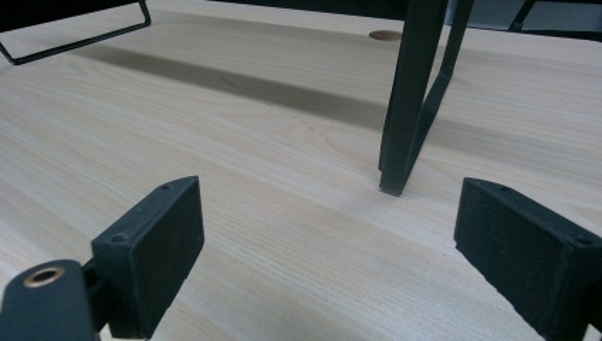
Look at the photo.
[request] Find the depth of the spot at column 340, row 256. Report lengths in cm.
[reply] The camera is 11.7 centimetres from the spot at column 340, row 256.
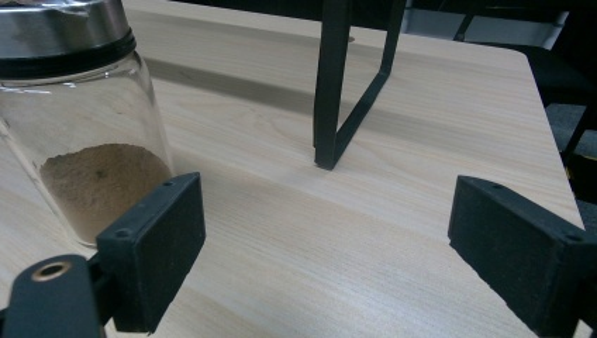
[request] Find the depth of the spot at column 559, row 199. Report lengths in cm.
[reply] The camera is 15.1 centimetres from the spot at column 559, row 199.
